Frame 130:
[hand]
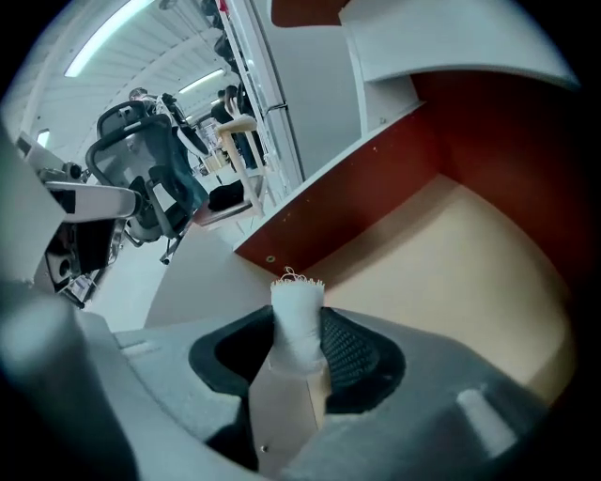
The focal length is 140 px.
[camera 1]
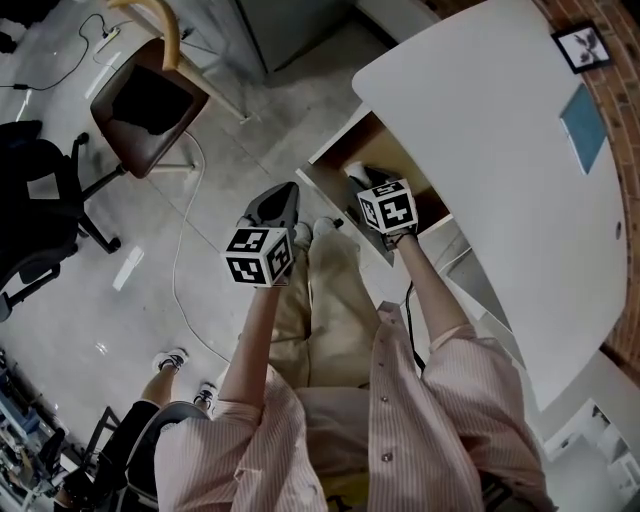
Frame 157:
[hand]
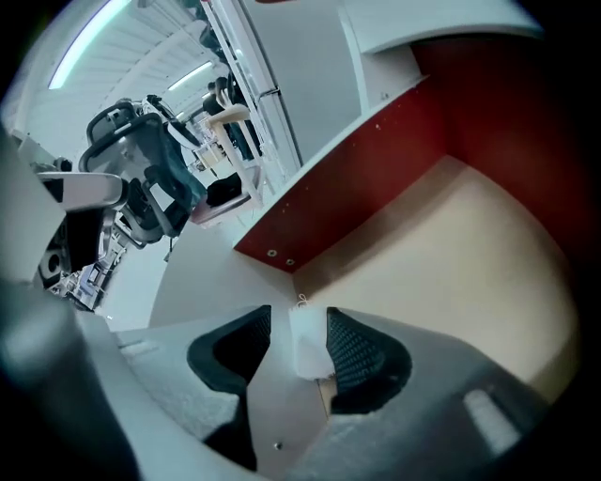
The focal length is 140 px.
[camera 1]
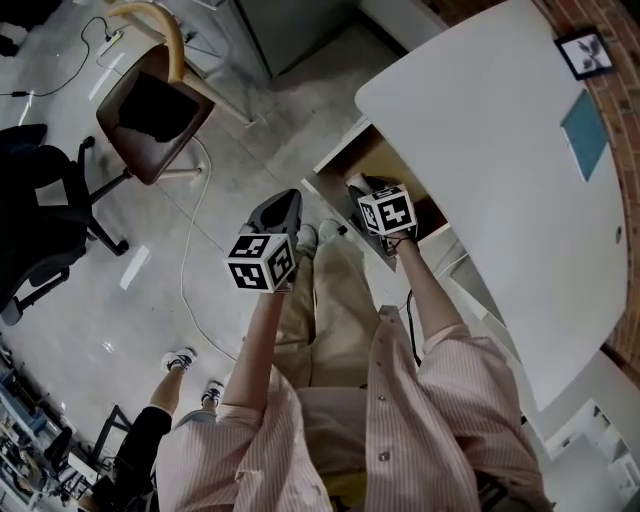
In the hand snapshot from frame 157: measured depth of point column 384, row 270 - 13.8 cm.
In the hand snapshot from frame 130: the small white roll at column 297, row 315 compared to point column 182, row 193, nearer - The small white roll at column 297, row 315.
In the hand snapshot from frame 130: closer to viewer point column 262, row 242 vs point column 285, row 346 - Point column 285, row 346.
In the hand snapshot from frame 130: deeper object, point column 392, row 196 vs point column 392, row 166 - Point column 392, row 196.
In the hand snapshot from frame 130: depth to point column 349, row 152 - 11.6 cm.
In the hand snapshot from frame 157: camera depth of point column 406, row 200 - 14.2 cm.
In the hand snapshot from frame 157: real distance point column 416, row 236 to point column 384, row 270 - 5.0 cm.
